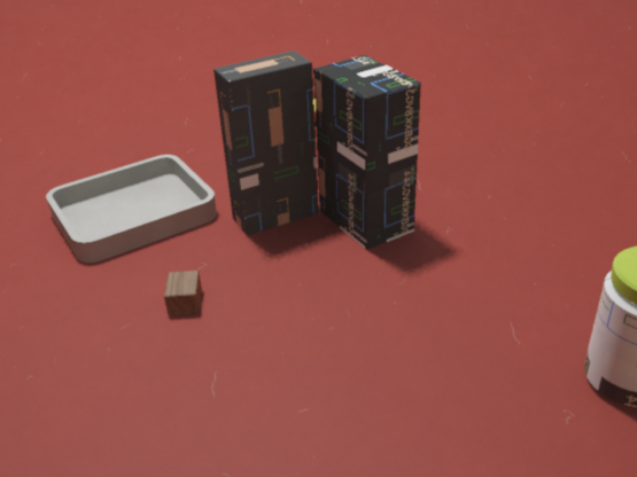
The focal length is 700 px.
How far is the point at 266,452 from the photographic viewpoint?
20.73 inches

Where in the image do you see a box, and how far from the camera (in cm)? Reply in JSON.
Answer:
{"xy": [269, 139], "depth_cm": 71.7}

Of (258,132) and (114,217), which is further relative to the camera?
(114,217)

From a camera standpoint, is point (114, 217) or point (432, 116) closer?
point (114, 217)

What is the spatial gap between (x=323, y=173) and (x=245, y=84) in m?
0.140

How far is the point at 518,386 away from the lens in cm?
57.2

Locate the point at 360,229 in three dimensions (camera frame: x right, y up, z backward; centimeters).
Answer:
(4.4, 0.9, -73.0)

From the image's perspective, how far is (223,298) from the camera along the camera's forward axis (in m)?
0.678

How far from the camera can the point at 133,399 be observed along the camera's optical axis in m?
0.575

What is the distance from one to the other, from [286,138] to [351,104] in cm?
9.3

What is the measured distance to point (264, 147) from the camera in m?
0.719

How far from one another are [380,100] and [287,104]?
4.21 inches

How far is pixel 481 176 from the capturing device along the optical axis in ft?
2.798

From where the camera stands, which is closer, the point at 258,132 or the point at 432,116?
the point at 258,132

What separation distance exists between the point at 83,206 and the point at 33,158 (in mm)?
170

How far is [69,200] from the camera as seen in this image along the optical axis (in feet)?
2.718

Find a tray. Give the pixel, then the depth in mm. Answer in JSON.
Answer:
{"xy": [130, 205], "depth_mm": 822}

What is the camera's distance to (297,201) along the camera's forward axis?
775 millimetres

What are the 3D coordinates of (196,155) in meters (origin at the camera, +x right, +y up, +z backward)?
(-0.162, 0.110, -0.927)
